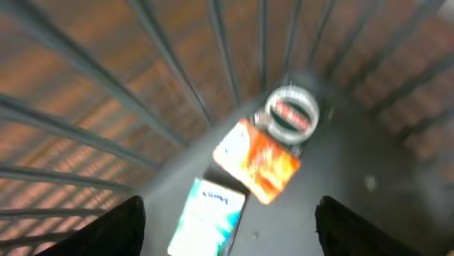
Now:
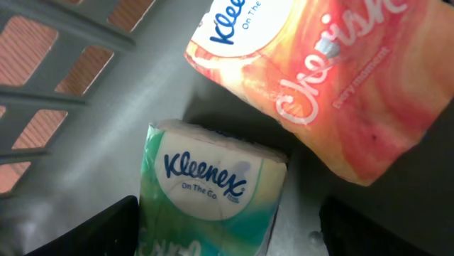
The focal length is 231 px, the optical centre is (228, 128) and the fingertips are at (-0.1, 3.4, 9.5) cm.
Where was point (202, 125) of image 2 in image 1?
[214, 180]
